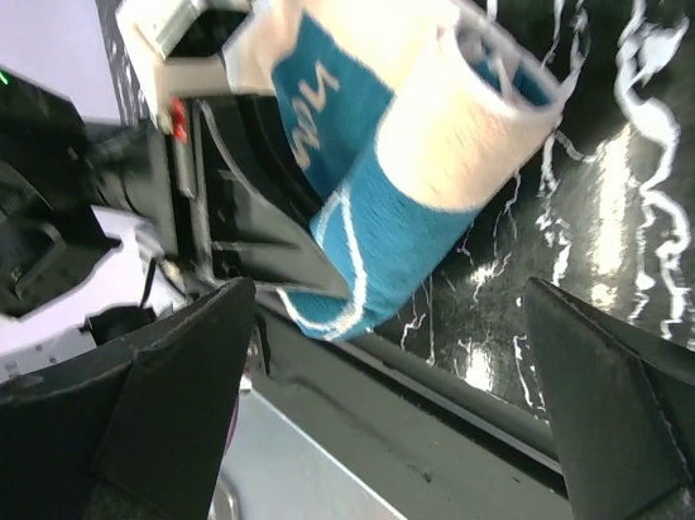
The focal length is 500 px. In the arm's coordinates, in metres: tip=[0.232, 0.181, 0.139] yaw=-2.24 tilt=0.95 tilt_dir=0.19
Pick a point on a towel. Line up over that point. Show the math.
Towel: pixel (415, 106)
Spot straight below the gripper: (583, 207)
Offset right in the image ≈ -0.038 m
Offset up in the image ≈ 0.049 m
Image right, in the arm's axes = (cos(yaw), sin(yaw)) = (cos(-2.24), sin(-2.24)) = (-0.620, -0.784)
Image up, in the arm's axes = (-sin(yaw), cos(yaw)) = (0.784, -0.620)
Move = offset right × image right + offset up × image up = -0.038 × (-0.620, -0.784) + 0.049 × (0.784, -0.620) = (0.062, -0.001) m
Target = tip + move = (0.232, 0.181) + (0.062, -0.001) = (0.294, 0.180) m
Distance to move = √(0.062² + (-0.001)²) = 0.062 m
Lined up to begin with (within 0.02 m)? 0.062 ≥ 0.02, so no
